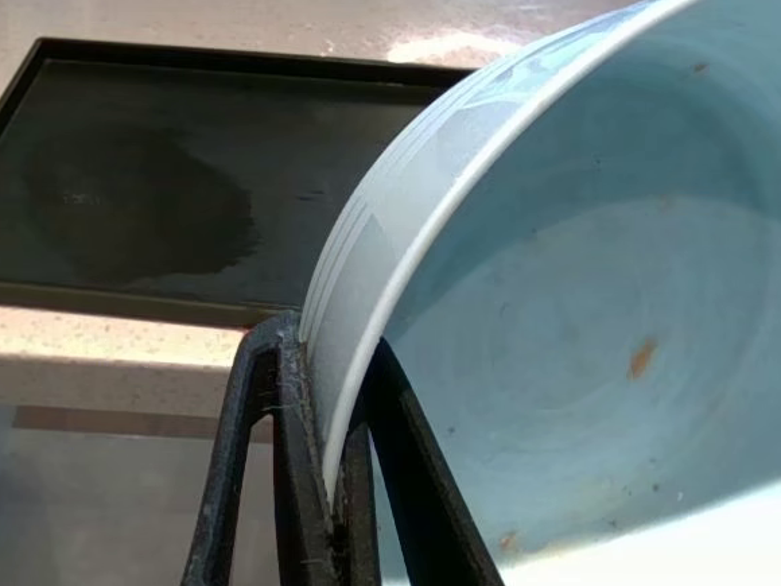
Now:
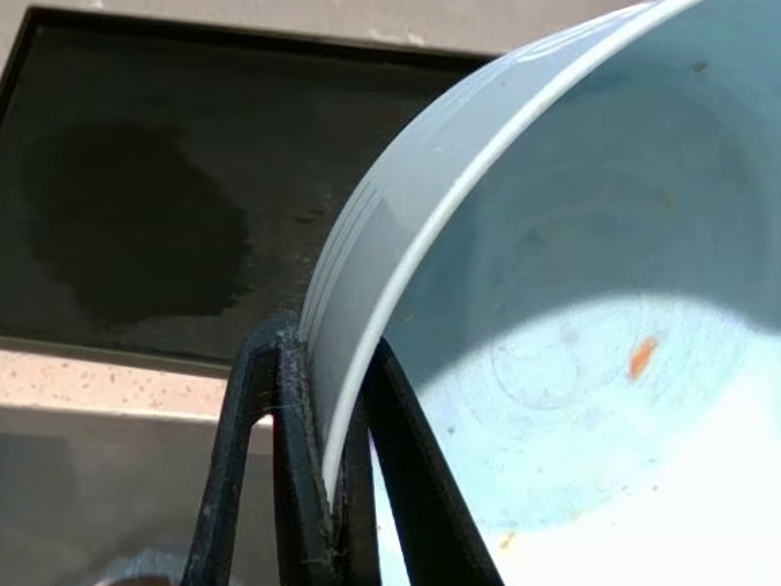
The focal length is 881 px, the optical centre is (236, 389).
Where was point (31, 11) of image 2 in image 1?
[40, 41]
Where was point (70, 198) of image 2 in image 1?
[70, 182]
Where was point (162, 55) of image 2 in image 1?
[164, 78]
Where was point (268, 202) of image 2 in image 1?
[269, 185]
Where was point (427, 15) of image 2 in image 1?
[417, 55]
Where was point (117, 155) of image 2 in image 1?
[119, 150]
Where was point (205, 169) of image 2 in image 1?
[206, 159]
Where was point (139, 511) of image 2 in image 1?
out of view
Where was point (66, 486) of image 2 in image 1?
out of view
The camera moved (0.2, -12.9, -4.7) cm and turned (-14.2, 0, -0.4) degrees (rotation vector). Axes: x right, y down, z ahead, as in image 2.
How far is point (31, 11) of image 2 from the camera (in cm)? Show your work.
Match in image 1: (40, 41)
Lens distortion: small
Without the rotation = (40, 41) rotated by (14.2, 0, 0.4) degrees = (15, -247)
Disparity in y = -247 - 11 = -258 px
Pixels from centre = -247 - 389 = -636 px
Depth = (focal length × move down - pixels from centre × move ahead) / disparity = (881 × (-12.9) - (-636) × (-4.7)) / (-258) = (-11364.9 - 2989.2) / (-258) = -14354.1 / (-258) = 55.6 cm
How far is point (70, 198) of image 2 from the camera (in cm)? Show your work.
Match in image 1: (70, 182)
Lens distortion: small
Without the rotation = (70, 182) rotated by (14.2, 0, 0.4) degrees = (56, -69)
Disparity in y = -69 - 198 = -267 px
Pixels from centre = -69 - 389 = -458 px
Depth = (focal length × move down - pixels from centre × move ahead) / disparity = (881 × (-12.9) - (-458) × (-4.7)) / (-267) = (-11364.9 - 2152.6) / (-267) = -13517.5 / (-267) = 50.6 cm
